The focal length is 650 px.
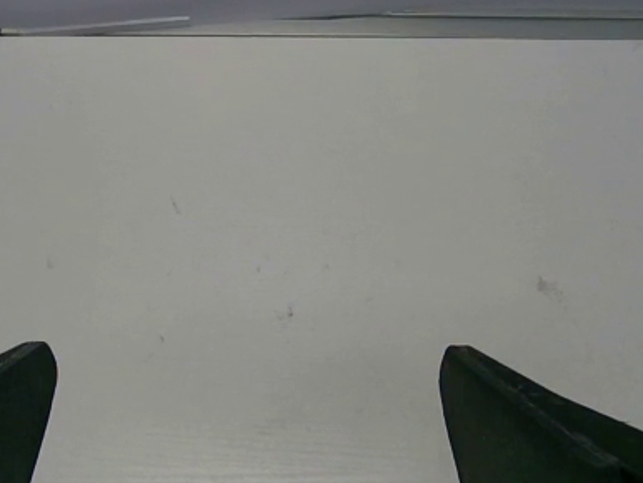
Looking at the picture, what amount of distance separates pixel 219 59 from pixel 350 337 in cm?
29.6

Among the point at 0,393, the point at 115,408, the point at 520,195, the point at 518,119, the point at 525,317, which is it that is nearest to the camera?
the point at 0,393

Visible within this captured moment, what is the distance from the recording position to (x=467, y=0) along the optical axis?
651 millimetres

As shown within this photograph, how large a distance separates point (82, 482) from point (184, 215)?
0.707 ft

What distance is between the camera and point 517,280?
19.70 inches

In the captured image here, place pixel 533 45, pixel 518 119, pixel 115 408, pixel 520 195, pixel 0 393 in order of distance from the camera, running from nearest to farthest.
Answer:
pixel 0 393 < pixel 115 408 < pixel 520 195 < pixel 518 119 < pixel 533 45

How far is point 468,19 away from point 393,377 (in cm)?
37.8

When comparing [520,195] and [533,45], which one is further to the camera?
[533,45]

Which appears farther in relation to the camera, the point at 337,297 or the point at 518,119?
the point at 518,119

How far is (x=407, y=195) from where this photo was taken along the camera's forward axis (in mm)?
536

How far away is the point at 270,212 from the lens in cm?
52.3

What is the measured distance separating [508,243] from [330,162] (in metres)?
0.157

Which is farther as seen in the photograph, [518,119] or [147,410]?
[518,119]

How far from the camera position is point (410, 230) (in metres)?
0.519

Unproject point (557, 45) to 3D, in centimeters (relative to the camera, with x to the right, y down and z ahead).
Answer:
(21.6, -17.9, 62.7)

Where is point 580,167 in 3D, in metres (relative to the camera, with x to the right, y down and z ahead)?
(0.212, -0.060, 0.557)

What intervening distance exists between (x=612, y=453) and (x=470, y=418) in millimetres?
47

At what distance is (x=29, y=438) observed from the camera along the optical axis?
12.8 centimetres

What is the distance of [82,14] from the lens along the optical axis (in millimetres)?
645

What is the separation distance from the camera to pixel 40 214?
1.691 ft

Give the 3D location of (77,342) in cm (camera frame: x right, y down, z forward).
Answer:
(-17.9, 7.4, 46.1)

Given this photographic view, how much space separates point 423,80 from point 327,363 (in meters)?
0.282

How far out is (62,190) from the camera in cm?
52.8
